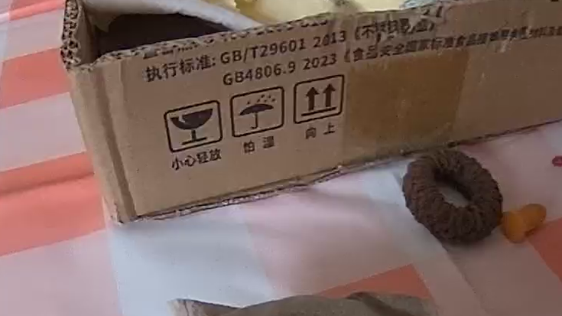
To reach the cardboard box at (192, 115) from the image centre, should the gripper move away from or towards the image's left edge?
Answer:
Towards
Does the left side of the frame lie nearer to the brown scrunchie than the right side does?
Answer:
No
